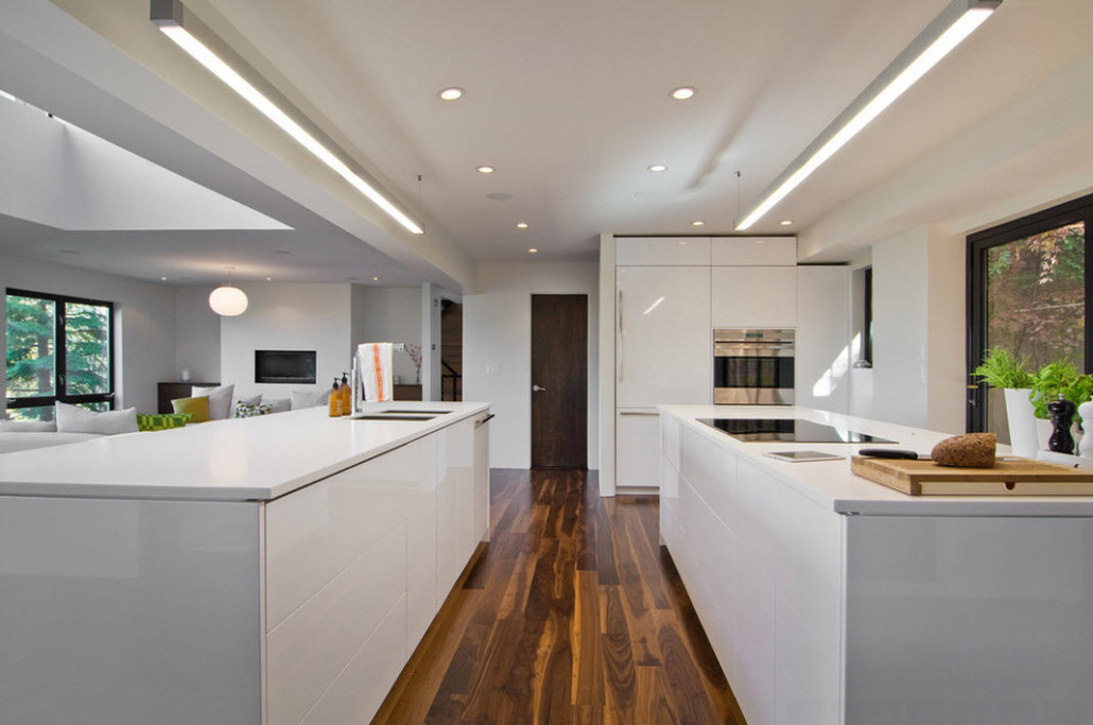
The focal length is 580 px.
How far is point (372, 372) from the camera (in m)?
3.090
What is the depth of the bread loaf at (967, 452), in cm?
124.6
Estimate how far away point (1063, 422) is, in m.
1.449
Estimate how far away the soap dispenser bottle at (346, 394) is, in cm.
301.6
